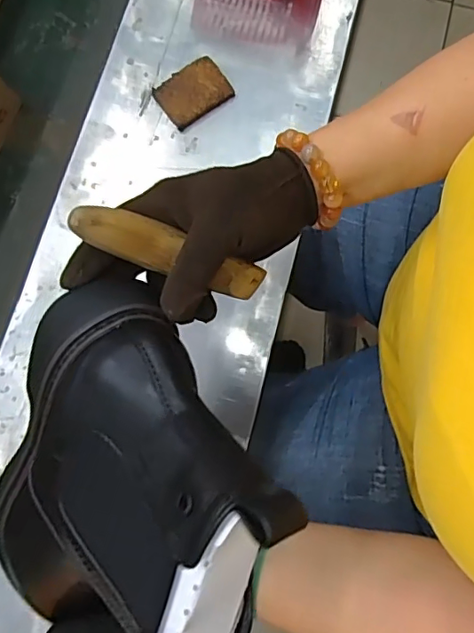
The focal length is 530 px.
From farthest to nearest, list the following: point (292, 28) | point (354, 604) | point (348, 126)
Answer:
point (292, 28) > point (354, 604) > point (348, 126)

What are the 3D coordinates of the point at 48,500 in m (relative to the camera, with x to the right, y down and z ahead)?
(-0.092, 0.086, 0.298)

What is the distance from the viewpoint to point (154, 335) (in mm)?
275

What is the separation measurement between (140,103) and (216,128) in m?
0.078

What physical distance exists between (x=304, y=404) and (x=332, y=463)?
6.1cm

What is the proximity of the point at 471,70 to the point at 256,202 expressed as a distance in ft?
0.522

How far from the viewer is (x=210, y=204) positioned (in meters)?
0.292

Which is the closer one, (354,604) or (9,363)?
(354,604)

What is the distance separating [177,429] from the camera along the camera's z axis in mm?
232

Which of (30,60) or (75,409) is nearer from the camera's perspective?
(75,409)

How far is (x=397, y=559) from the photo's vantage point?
35.8 cm

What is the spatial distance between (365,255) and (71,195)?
28.5 centimetres

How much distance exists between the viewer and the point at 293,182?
297 millimetres

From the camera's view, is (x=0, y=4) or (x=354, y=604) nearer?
(x=354, y=604)

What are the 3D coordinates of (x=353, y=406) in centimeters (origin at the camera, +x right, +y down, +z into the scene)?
(11.2, 7.8, 50.7)

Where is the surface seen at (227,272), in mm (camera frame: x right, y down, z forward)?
(-4, -30, 324)

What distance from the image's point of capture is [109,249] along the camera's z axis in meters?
0.280

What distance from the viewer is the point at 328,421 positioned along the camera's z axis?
0.512 meters

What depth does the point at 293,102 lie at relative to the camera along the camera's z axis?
48.8cm

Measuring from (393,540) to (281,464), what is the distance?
0.497 ft

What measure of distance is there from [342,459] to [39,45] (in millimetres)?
504

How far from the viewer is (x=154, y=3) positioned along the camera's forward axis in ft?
1.634

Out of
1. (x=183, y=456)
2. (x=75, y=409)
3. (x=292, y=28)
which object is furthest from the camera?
(x=292, y=28)
